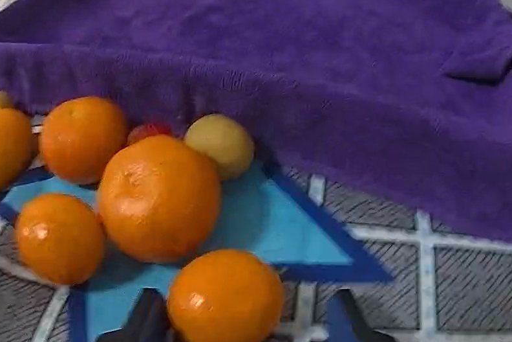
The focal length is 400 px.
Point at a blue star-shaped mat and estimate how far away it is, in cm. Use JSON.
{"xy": [291, 230], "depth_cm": 14.5}
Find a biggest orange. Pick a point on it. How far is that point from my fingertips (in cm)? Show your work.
Where the fingertips would meet: pixel (250, 307), depth ≈ 12.9 cm
Biggest orange: pixel (160, 197), depth ≈ 11.7 cm
Ahead = object depth − fingertip depth = 11.7 − 12.9 = -1.2 cm
Right of the fingertips ≈ -2.7 cm
Down from the fingertips ≈ -3.6 cm
Total distance = √(ahead² + right² + down²) = √((-1.2)² + (-2.7)² + (-3.6)²) = 4.7 cm
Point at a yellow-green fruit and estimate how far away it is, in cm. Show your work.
Location: (221, 147)
Opposite edges: (198, 120), (248, 169)
Size in the image = √((248 − 198)² + (169 − 120)²) = 70 px
Real size ≈ 2.7 cm
Distance = focal length × real size / size in the image = 400 × 2.7 / 70 = 15.4 cm
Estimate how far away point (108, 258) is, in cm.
14.0
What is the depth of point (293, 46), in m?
0.22
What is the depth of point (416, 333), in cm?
11.6
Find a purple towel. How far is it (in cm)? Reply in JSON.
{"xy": [271, 42], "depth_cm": 22.2}
